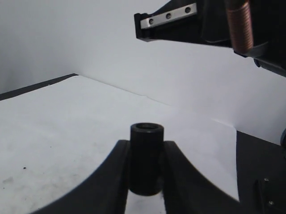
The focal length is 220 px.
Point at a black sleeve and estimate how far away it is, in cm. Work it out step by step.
Location: (147, 134)
Endpoints: (144, 195), (147, 122)
Size in pixels = sqrt((147 - 144)**2 + (195 - 122)**2) = 73 px
Real size ~ 3.7 cm
Distance = focal length * real size / size in pixels = 220 * 3.7 / 73 = 11.2 cm
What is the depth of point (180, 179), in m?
0.079
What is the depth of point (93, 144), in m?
0.473
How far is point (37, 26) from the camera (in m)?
0.839
